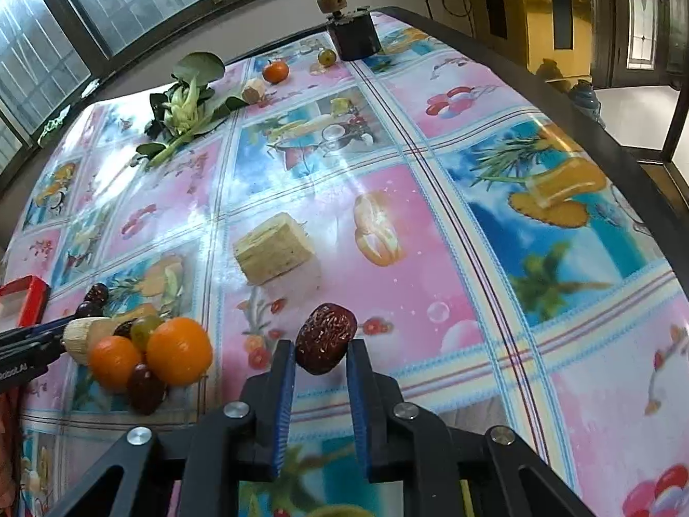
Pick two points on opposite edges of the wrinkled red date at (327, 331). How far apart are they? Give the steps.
True size ≈ 2.9 cm
Opposite edges: (308, 371), (340, 306)
Size in the image = sqrt((340 - 308)^2 + (371 - 306)^2) = 72 px
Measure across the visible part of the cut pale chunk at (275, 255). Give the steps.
True size ≈ 2.8 cm
Opposite edges: (258, 226), (285, 272)
Size in the image = sqrt((285 - 258)^2 + (272 - 226)^2) = 53 px
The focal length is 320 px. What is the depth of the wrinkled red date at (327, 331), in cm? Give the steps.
Depth = focal length * true size / size in the image = 320 * 2.9 / 72 = 12.9 cm
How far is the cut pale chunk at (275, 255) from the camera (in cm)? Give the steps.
Depth = focal length * true size / size in the image = 320 * 2.8 / 53 = 16.9 cm
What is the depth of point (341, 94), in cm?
28.0
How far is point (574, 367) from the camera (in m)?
0.096
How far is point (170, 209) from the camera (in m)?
0.262
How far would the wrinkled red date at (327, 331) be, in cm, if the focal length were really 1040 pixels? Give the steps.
Depth = focal length * true size / size in the image = 1040 * 2.9 / 72 = 41.9 cm
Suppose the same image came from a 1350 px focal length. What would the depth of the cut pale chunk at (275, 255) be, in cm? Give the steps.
Depth = focal length * true size / size in the image = 1350 * 2.8 / 53 = 71.3 cm
